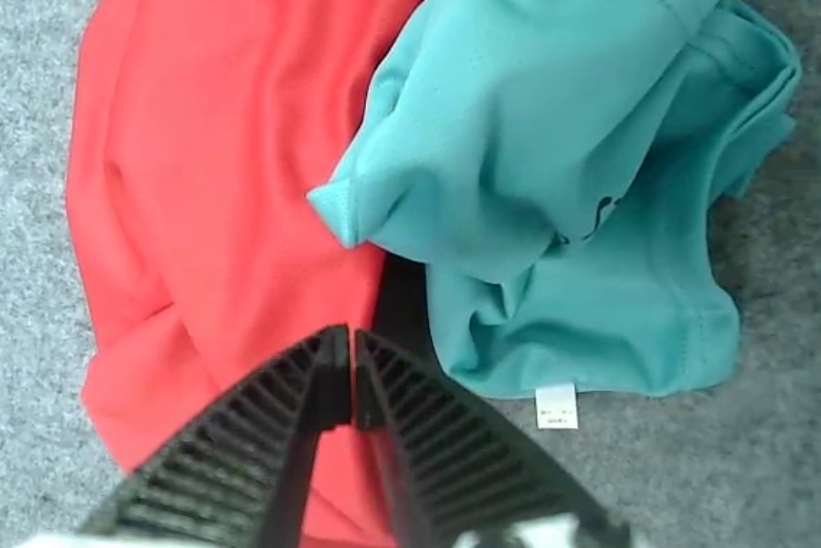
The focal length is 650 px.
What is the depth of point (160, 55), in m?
0.223
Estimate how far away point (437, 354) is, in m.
0.229
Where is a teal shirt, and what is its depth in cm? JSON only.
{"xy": [579, 88], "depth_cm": 13.7}
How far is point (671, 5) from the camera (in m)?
0.140
